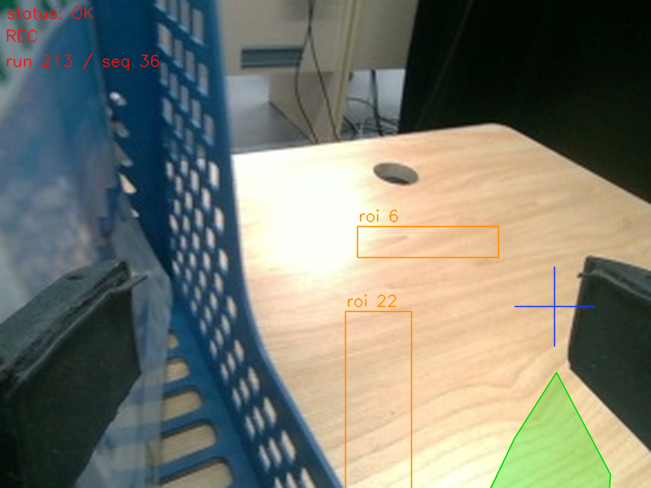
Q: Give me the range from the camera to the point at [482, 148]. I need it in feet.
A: 2.0 ft
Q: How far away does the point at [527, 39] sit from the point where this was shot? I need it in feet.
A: 5.0 ft
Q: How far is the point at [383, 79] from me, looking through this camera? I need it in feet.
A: 6.6 ft
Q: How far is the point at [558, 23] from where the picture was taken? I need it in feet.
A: 4.7 ft
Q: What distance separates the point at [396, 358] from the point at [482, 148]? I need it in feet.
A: 1.3 ft
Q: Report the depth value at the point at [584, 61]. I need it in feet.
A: 4.5 ft
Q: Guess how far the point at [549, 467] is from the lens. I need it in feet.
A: 0.9 ft
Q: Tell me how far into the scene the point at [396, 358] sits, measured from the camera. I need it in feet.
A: 1.1 ft
